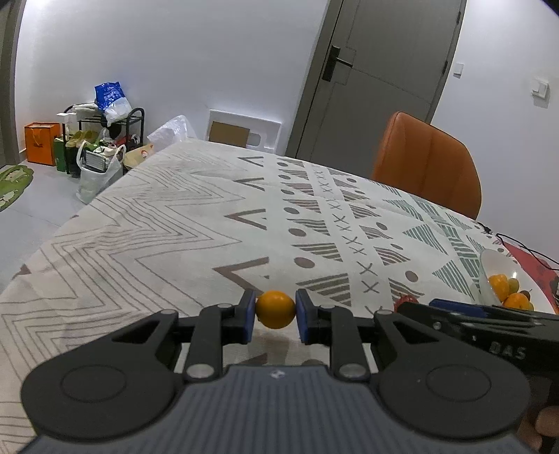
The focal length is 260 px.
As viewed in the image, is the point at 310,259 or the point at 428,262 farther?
the point at 428,262

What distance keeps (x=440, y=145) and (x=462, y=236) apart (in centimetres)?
46.8

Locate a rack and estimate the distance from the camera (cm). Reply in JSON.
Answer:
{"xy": [142, 120], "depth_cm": 143.2}

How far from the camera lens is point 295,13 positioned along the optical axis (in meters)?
1.10

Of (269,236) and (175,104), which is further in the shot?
(175,104)

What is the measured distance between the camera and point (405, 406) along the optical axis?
0.140 feet

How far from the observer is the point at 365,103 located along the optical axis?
1414mm

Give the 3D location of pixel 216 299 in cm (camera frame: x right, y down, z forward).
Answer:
(-4.2, 4.6, 17.4)

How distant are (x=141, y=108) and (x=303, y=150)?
44.47 inches

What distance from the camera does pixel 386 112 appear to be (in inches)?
56.48

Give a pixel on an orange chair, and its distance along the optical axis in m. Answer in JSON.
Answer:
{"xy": [428, 162], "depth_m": 0.705}

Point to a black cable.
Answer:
[530,250]

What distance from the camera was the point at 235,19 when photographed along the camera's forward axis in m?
1.13

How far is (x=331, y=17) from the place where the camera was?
110.8 centimetres

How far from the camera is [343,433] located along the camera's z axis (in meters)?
0.04

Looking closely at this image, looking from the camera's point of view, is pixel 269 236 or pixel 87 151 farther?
pixel 87 151

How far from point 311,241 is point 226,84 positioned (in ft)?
4.86

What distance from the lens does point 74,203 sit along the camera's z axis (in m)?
1.25

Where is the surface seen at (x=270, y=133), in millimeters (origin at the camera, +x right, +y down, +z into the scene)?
(-40, -619, 1532)

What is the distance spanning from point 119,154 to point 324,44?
1.36m
